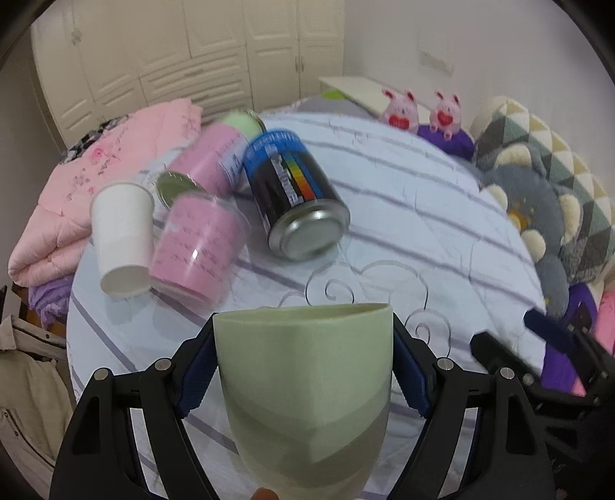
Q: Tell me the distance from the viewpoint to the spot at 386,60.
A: 109.0 centimeters.
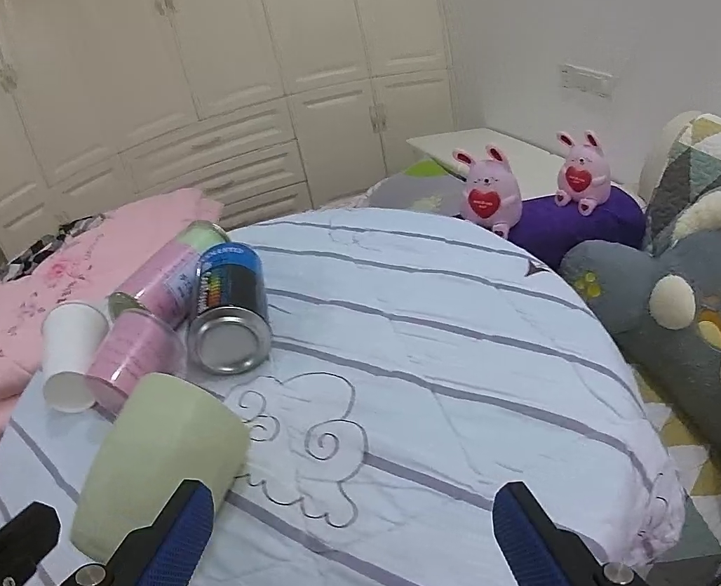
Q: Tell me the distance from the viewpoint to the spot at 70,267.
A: 106.1 centimeters.
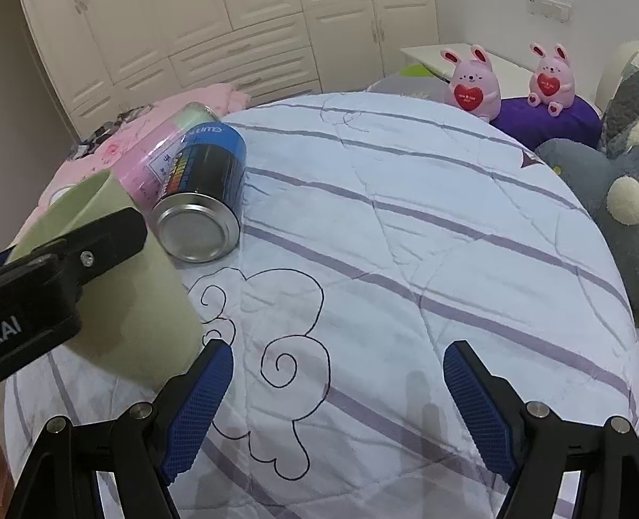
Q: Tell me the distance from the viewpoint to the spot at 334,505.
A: 10.7 centimeters.
